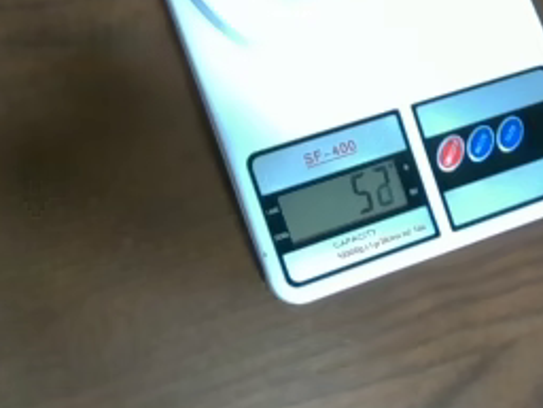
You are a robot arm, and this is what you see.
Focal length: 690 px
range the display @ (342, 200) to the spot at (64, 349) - 0.124 metres
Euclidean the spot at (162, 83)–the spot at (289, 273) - 0.099 metres
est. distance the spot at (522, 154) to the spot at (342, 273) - 0.095 metres
